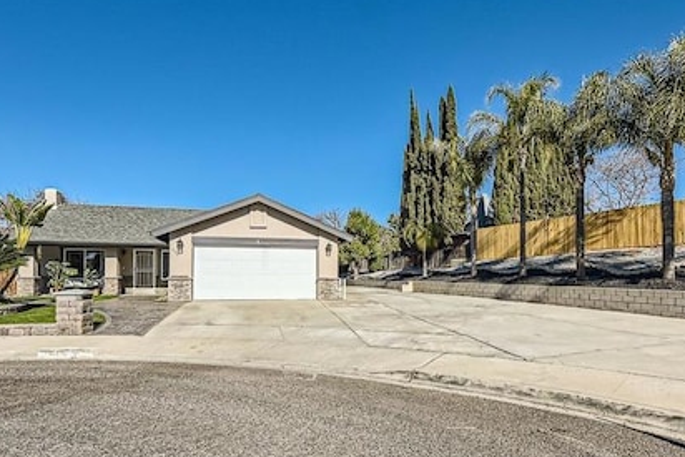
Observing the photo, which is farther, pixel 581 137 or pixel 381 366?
pixel 581 137

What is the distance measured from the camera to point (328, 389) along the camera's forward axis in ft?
23.6

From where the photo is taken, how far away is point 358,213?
141 feet

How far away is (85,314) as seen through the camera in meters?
12.3

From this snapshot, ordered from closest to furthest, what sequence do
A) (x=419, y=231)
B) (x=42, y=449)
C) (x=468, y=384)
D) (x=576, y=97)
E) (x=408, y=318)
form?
(x=42, y=449), (x=468, y=384), (x=408, y=318), (x=576, y=97), (x=419, y=231)

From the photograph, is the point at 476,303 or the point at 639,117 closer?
the point at 639,117

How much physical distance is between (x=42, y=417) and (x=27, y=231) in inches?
638

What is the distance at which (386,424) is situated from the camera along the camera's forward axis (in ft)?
18.2

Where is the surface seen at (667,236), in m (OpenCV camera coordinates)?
(8.94, 0.23, 14.92)

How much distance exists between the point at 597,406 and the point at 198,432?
4239 mm

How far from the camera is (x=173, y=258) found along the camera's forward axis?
2178 centimetres

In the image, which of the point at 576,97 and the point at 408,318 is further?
the point at 576,97

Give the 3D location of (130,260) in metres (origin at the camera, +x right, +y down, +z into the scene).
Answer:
(-9.29, 1.39, 25.46)

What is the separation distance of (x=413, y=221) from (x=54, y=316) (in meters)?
27.1

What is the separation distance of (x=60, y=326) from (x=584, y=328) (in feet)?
36.5

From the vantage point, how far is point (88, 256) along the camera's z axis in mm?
24678

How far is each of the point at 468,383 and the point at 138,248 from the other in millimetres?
20795

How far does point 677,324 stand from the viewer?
12.4 metres

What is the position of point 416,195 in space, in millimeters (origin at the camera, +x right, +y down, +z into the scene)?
(5186, -2299, 38736)

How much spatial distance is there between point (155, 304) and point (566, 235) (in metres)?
16.8

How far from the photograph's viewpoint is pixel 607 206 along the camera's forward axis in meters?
36.6

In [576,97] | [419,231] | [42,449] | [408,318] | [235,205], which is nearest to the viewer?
[42,449]

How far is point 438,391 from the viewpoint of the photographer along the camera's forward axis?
7.14m
